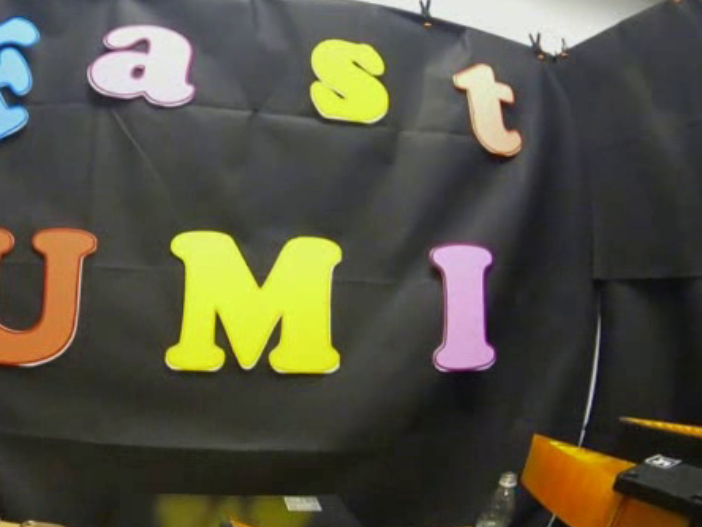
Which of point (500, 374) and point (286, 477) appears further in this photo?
point (500, 374)

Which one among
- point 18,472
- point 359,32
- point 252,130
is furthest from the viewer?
point 359,32

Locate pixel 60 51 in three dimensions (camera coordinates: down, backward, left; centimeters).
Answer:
(-52.2, -83.5, 53.2)

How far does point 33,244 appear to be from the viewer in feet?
2.53

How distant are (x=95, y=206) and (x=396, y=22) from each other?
2.866 ft

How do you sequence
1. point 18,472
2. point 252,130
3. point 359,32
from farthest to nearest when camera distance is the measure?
point 359,32
point 252,130
point 18,472

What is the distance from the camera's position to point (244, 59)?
38.56 inches

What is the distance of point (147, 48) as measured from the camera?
2.987 ft

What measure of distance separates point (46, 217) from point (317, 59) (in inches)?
27.18

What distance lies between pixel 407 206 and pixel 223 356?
50.2cm

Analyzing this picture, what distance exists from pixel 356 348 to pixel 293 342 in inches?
5.17

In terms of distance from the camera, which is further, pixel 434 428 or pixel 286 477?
pixel 434 428

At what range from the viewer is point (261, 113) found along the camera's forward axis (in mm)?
968

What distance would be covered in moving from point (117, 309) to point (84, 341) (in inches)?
3.51

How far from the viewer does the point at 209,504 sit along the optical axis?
53.8 centimetres

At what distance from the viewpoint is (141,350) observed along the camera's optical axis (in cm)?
82.2

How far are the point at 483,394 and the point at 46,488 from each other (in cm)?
91.1

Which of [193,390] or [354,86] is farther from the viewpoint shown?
[354,86]

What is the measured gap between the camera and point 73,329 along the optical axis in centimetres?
77.9

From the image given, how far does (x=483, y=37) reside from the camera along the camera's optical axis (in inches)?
46.61

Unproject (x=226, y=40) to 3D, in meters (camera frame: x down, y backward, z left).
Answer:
(-0.545, -0.977, 0.213)

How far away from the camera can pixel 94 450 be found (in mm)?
753

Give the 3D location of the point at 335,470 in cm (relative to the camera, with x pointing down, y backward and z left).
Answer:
(44.4, -91.4, 0.1)
